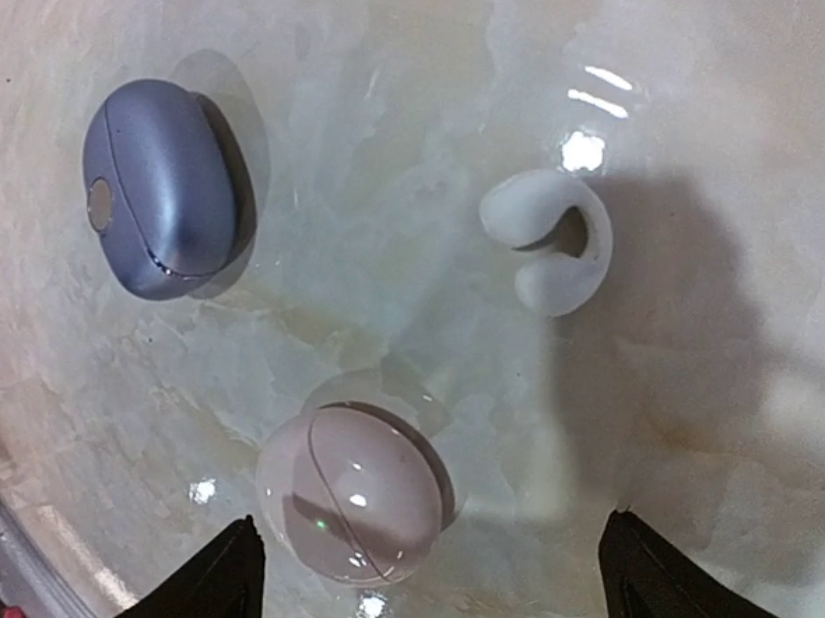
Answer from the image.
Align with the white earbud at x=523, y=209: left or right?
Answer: right
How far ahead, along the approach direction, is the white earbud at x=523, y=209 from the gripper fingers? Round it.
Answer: About 0.02m.
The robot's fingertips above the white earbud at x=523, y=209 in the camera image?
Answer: No.
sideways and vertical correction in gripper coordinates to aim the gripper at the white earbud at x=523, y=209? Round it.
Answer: Right: 0.02m, up: 0.07m.
